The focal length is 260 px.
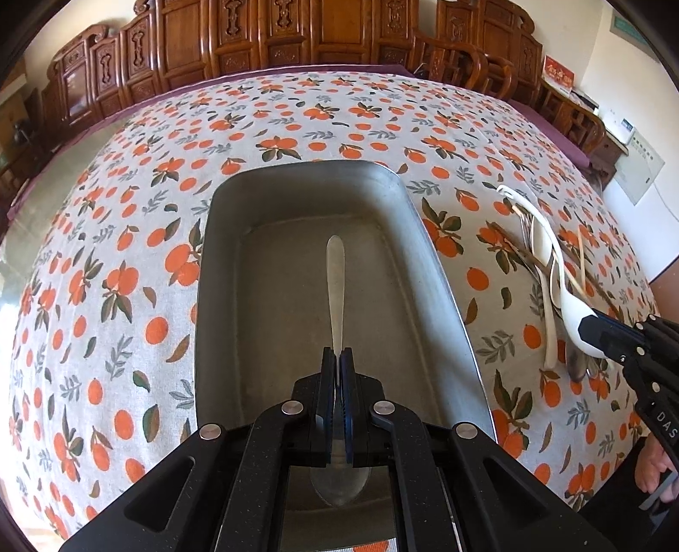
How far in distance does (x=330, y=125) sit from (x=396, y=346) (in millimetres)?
286

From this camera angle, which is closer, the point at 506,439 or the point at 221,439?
the point at 221,439

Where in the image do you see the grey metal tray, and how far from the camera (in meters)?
(424, 241), 0.139 meters

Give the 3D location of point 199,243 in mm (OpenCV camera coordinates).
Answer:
(-114, -27, 193)

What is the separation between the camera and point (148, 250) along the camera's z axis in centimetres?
18.9

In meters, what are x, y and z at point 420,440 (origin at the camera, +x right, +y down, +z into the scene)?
(0.023, 0.045, 0.061)

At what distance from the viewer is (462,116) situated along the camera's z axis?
0.379 metres

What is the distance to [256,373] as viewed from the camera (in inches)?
5.66

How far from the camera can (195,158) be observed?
26.1cm

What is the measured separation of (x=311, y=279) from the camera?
179 mm

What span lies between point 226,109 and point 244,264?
332 mm

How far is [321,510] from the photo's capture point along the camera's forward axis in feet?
0.335

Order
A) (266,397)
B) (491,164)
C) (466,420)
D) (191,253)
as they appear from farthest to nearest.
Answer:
1. (491,164)
2. (191,253)
3. (266,397)
4. (466,420)

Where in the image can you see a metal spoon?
[335,273]

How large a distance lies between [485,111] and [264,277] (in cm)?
57.8

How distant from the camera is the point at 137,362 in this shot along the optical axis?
0.454ft

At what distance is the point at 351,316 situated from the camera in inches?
6.58

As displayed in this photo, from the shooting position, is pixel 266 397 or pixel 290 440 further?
pixel 266 397

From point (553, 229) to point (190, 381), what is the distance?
1.267 feet
